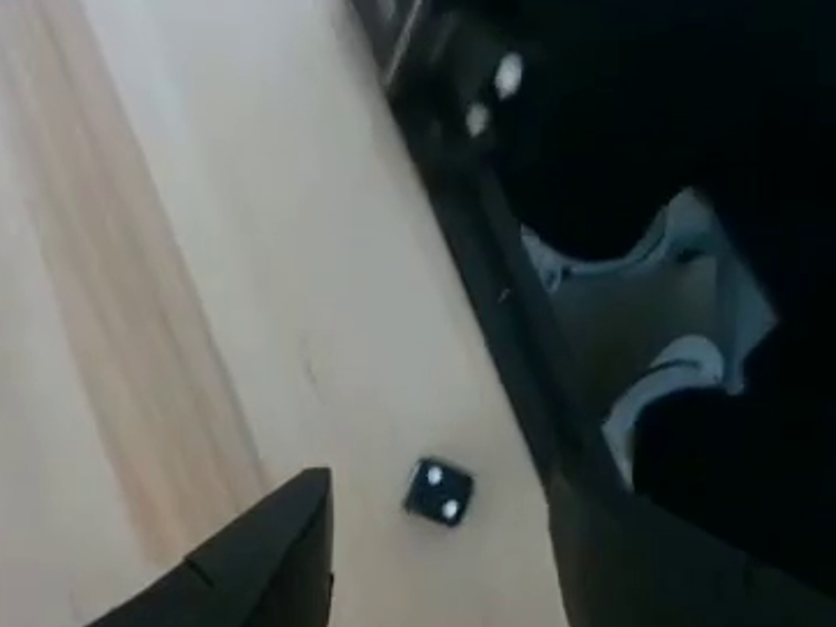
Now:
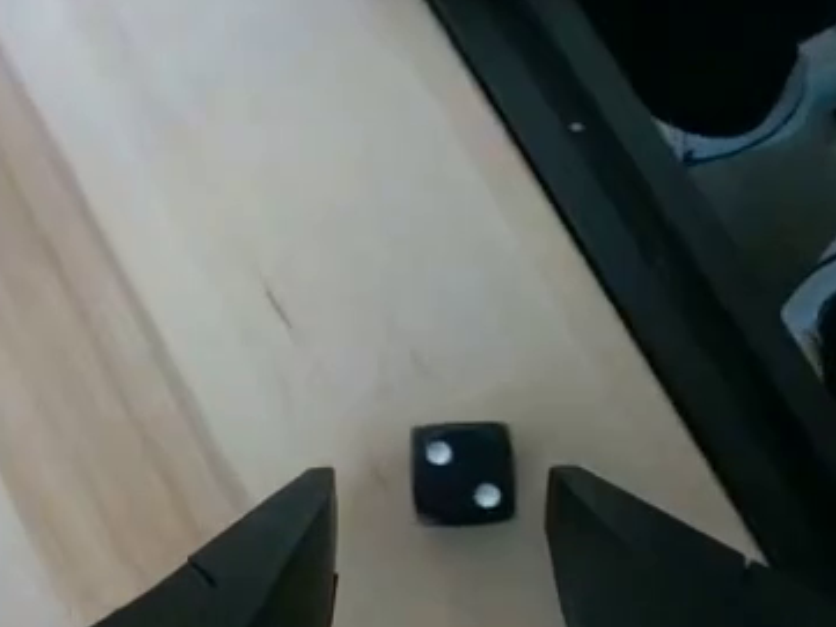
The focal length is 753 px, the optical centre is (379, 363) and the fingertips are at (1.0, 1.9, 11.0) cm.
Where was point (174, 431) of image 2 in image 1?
[232, 442]
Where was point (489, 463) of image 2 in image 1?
[457, 487]
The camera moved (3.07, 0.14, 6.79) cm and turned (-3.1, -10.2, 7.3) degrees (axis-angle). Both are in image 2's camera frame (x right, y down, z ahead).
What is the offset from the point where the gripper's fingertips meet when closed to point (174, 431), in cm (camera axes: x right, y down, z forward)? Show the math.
In image 1: (232, 442)
Lens distortion: small
Corrected for the turn = (232, 442) rotated by (3.1, 10.2, -7.3) degrees = (376, 409)
Disparity in x = 376 − 174 = 202 px
Pixels from centre = 376 − 379 = -3 px
Depth = (focal length × move right − pixels from centre × move ahead) / disparity = (753 × 3.07 − (-3) × 6.79) / 202 = (2311.71 − (-20.37)) / 202 = 2332.08 / 202 = 11.5 cm
Right of the camera = (x − centre x) × depth / focal length = (174 − 379) × 11.5 / 753 = -3.1 cm
Down from the camera = (y − centre y) × depth / focal length = (431 − 363) × 11.5 / 753 = 1.0 cm
Offset = (right, down, depth) − fingertips = (-3.1, 1.0, 11.5) − (1.0, 1.9, 11.0) = (-4.1, -0.9, 0.5) cm
Between the fingers? maybe
